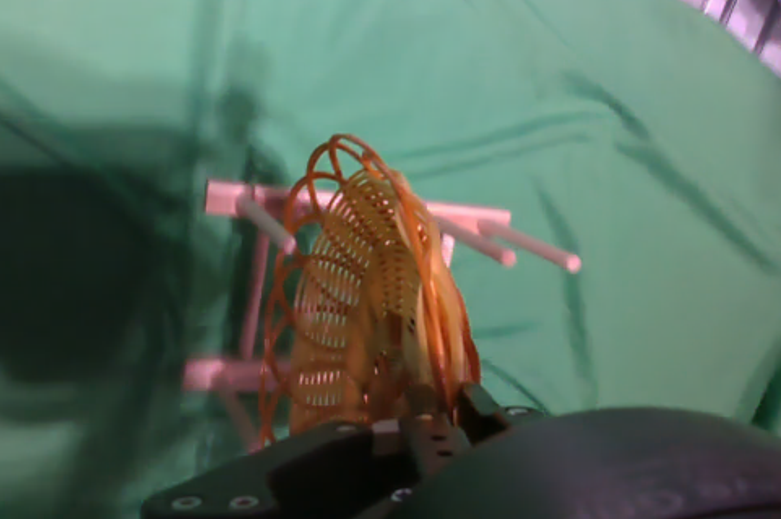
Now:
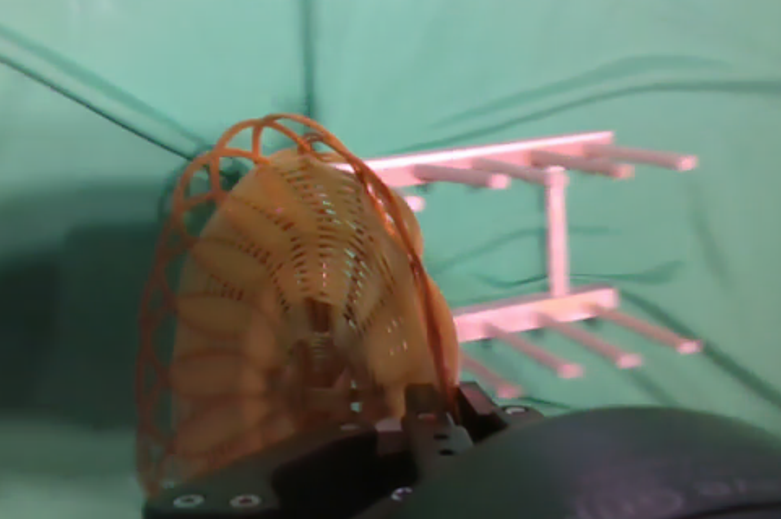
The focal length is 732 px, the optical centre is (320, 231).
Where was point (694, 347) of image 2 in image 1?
hidden
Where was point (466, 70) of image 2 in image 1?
[373, 119]
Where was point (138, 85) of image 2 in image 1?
[2, 60]
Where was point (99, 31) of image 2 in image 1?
out of view
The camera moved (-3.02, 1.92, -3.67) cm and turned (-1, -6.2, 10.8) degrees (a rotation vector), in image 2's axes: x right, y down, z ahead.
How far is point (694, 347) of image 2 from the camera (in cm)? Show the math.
Match in image 1: hidden, so can't triangulate
Estimated depth ~ 57.4 cm
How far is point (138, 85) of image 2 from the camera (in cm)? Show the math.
Match in image 1: (2, 60)
Lens distortion: small
Corrected for the turn = (2, 60) rotated by (1, 6.2, -10.8) degrees = (65, 107)
Parallax in x = 65 - 138 = -73 px
Pixels from centre = 65 - 320 = -255 px
Depth = (focal length * move right - pixels from centre * move ahead) / parallax = (732 * (-3.02) - (-255) * (-3.67)) / (-73) = (-2210.64 - 935.85) / (-73) = -3146.49 / (-73) = 43.1 cm
